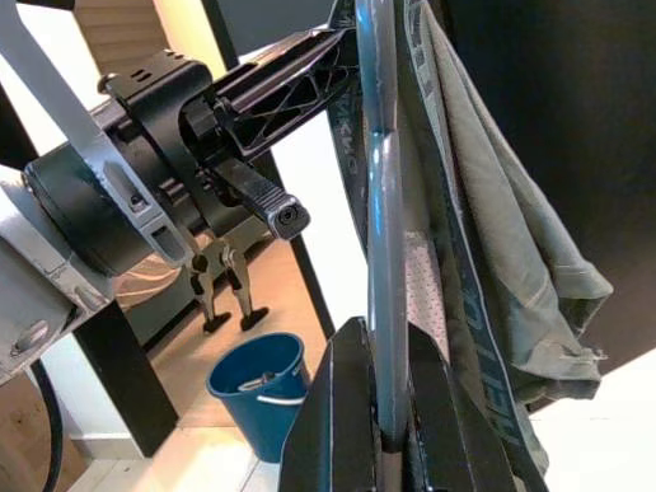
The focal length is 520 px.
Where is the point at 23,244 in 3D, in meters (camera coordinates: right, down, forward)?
(-0.101, 0.000, 0.169)

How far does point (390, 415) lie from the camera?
7.2 centimetres

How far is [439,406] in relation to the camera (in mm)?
74

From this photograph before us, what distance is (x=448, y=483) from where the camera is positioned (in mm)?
63

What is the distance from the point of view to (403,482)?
70 millimetres

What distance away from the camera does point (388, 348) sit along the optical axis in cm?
7.3

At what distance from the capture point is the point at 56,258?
0.176 m

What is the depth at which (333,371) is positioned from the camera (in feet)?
0.263

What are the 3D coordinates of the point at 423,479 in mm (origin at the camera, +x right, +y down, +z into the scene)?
(12, 30, 64)

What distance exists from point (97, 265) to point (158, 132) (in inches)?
2.12

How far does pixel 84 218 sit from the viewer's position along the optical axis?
17.6cm

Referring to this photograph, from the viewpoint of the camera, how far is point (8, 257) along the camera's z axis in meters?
0.170

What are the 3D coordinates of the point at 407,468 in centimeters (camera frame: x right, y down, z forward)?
(1.1, 3.1, 6.9)
